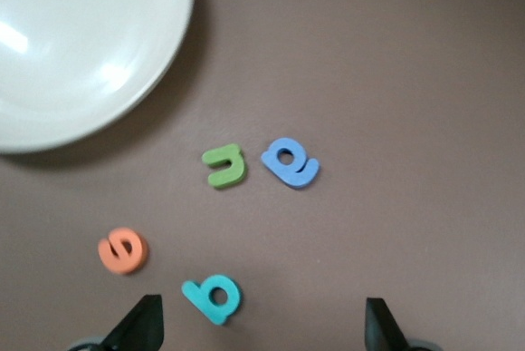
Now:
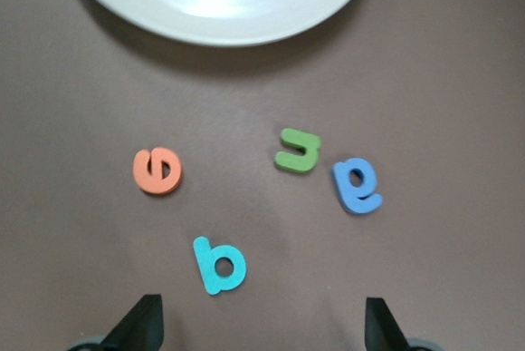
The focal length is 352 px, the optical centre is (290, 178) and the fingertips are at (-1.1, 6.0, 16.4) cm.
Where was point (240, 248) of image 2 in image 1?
[223, 273]
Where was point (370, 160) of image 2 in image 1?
[289, 134]
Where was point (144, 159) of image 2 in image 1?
[106, 247]
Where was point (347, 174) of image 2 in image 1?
[276, 158]
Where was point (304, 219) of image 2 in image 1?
[264, 217]
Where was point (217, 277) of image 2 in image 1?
[217, 307]
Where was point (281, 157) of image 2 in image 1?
[213, 178]
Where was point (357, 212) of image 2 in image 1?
[304, 184]
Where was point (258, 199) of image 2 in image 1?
[217, 224]
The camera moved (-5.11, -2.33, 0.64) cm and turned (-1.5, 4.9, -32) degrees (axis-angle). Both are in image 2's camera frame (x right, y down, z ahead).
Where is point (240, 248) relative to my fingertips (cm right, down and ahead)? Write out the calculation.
Match in image 1: (223, 273)
Lens distortion: small
With the camera's turn undone = (223, 273) rotated by (1.5, -4.9, 32) degrees = (154, 207)
Disparity in x = 154 - 240 = -86 px
Pixels from centre = 154 - 290 = -136 px
Depth = (focal length * move right - pixels from centre * move ahead) / disparity = (352 * (-5.11) - (-136) * 0.64) / (-86) = (-1798.72 - (-87.04)) / (-86) = -1711.68 / (-86) = 19.9 cm
Right of the camera = (x - centre x) * depth / focal length = (240 - 290) * 19.9 / 352 = -2.8 cm
Down from the camera = (y - centre y) * depth / focal length = (248 - 178) * 19.9 / 352 = 4.0 cm
From the fingertips = (right, down, depth) - fingertips = (-2.8, 4.0, 19.9) - (-1.1, 6.0, 16.4) = (-1.7, -2.0, 3.5) cm
Would closing now pinch that exact spot? no
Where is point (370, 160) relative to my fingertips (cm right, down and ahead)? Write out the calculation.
Match in image 1: (289, 134)
Lens distortion: small
With the camera's turn undone = (289, 134) rotated by (1.5, -4.9, 32) degrees = (286, 123)
Disparity in x = 286 - 370 = -84 px
Pixels from centre = 286 - 290 = -4 px
Depth = (focal length * move right - pixels from centre * move ahead) / disparity = (352 * (-5.11) - (-4) * 0.64) / (-84) = (-1798.72 - (-2.56)) / (-84) = -1796.16 / (-84) = 21.4 cm
Right of the camera = (x - centre x) * depth / focal length = (370 - 290) * 21.4 / 352 = 4.9 cm
Down from the camera = (y - centre y) * depth / focal length = (160 - 178) * 21.4 / 352 = -1.1 cm
From the fingertips = (right, down, depth) - fingertips = (4.9, -1.1, 21.4) - (-1.1, 6.0, 16.4) = (6.0, -7.1, 5.0) cm
Would closing now pinch that exact spot? no
